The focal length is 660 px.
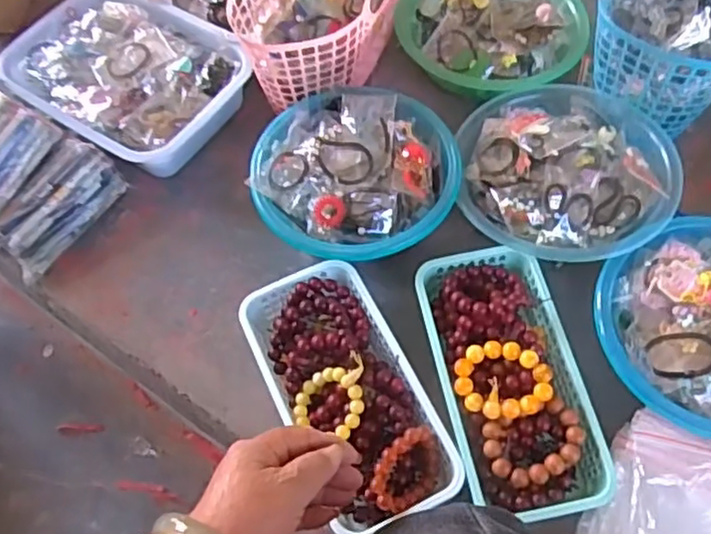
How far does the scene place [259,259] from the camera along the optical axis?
760 mm

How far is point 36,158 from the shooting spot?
0.756 meters

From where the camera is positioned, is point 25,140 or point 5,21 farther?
point 5,21

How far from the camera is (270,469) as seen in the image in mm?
365

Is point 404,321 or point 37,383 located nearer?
point 404,321

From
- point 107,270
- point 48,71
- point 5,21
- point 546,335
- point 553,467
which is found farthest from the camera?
point 5,21

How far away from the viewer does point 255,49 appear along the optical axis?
75.0 cm

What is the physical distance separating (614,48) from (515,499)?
19.39 inches

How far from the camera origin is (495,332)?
64.5cm

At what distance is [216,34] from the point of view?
32.92 inches

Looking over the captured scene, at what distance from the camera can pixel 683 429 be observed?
1.926ft

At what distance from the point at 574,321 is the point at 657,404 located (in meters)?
0.148

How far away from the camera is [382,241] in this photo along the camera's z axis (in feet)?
2.277

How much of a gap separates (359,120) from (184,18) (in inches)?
11.75

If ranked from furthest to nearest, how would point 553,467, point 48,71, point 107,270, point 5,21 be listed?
1. point 5,21
2. point 48,71
3. point 107,270
4. point 553,467

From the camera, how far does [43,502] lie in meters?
0.810

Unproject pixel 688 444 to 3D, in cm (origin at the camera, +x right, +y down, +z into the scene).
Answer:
(29.8, 15.9, 58.7)

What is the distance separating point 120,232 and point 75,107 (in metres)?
0.161

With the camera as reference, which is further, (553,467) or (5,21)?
(5,21)

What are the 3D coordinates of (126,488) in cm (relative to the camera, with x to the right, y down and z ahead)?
(-27.6, 26.7, 79.8)

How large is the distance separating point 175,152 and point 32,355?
0.369 metres

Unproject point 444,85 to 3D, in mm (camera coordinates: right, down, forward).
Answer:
(113, -229, 842)

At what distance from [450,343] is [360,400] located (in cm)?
11.6
